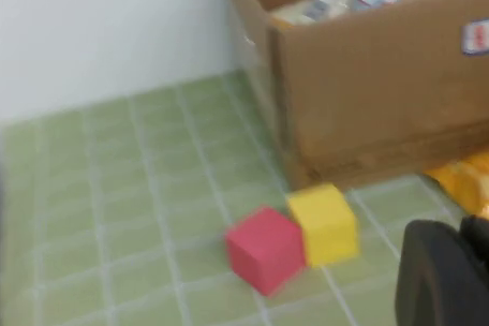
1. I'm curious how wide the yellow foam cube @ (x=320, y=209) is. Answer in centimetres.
About 3.7 cm across.
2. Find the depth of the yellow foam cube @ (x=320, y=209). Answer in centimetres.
Somewhere near 43.8 cm.
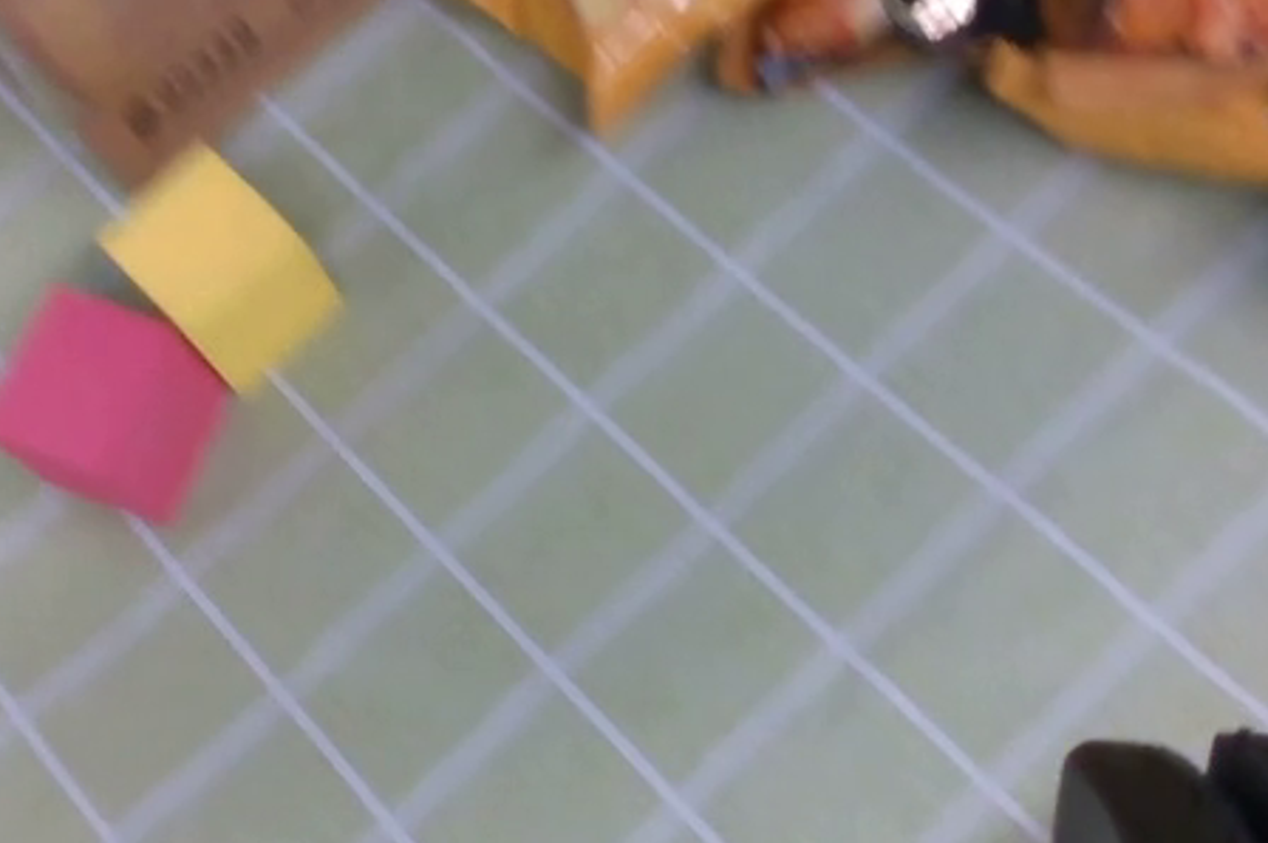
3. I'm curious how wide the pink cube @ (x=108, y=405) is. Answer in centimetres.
About 5.1 cm across.
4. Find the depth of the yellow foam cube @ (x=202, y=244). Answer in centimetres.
Somewhere near 40.7 cm.
